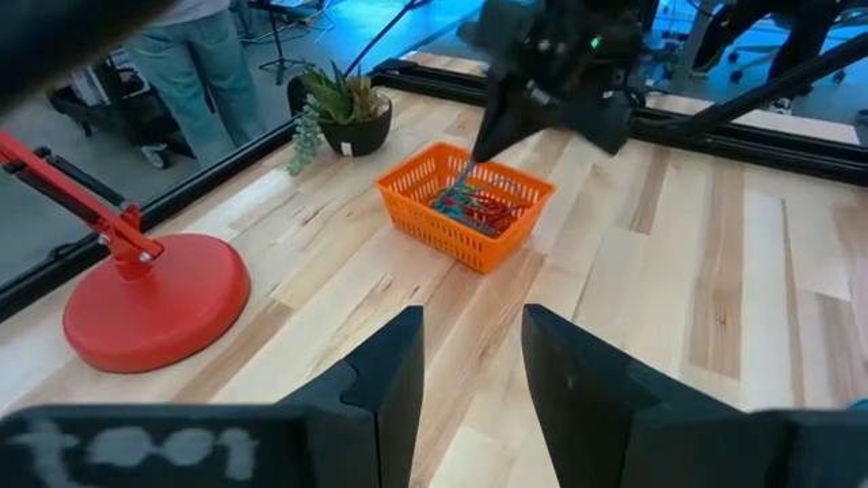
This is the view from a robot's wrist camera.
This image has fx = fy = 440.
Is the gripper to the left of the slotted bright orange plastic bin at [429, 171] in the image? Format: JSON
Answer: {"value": false}
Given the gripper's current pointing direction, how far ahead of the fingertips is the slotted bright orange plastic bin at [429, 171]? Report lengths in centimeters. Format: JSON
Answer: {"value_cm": 41.2}
